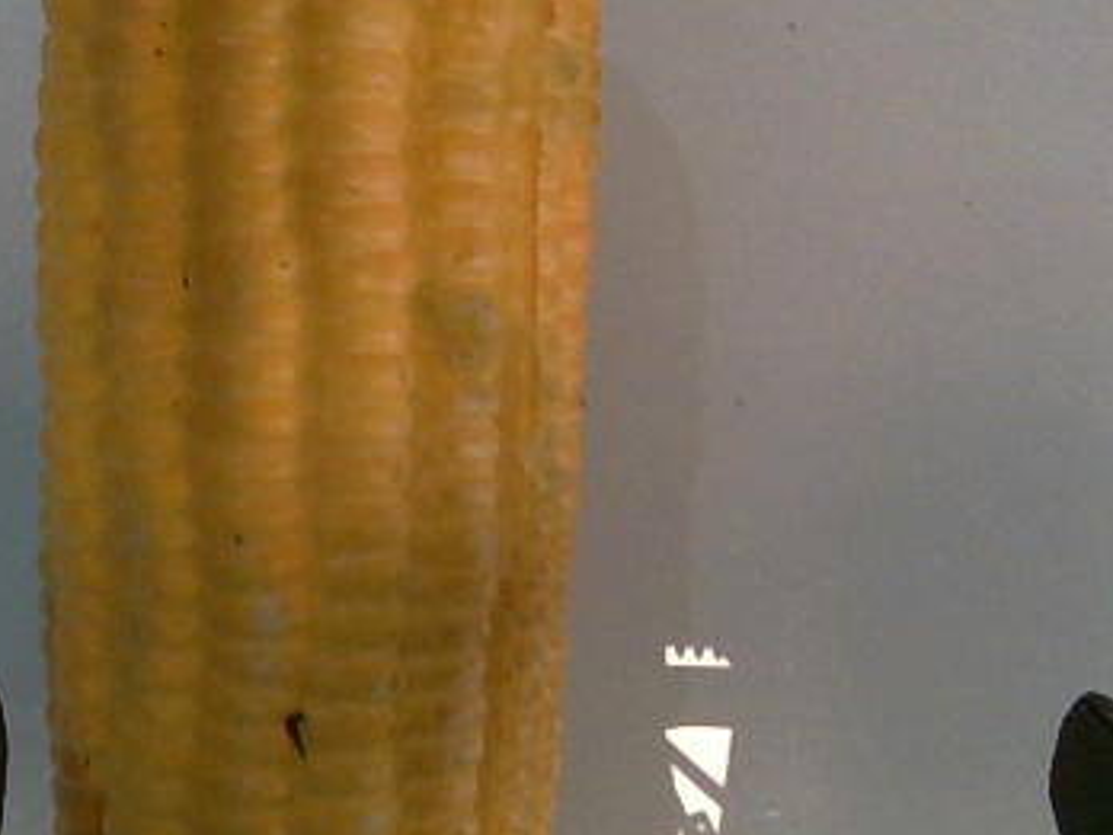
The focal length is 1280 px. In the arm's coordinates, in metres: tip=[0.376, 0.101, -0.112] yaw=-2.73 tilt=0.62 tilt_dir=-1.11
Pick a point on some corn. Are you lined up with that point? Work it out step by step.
Corn: pixel (311, 465)
Spot straight below the gripper: (520, 726)
Offset right in the image ≈ -0.016 m
Offset up in the image ≈ 0.020 m
Image right, in the arm's axes = (cos(yaw), sin(yaw)) = (cos(-2.73), sin(-2.73)) = (-0.916, -0.400)
Image up, in the arm's axes = (-sin(yaw), cos(yaw)) = (0.400, -0.916)
Move = offset right × image right + offset up × image up = -0.016 × (-0.916, -0.400) + 0.020 × (0.400, -0.916) = (0.023, -0.012) m
Goal = tip + move = (0.376, 0.101) + (0.023, -0.012) = (0.399, 0.089) m
Distance to move = √(0.023² + (-0.012)²) = 0.026 m
Lined up (within 0.02 m)? 0.026 ≥ 0.02, so no
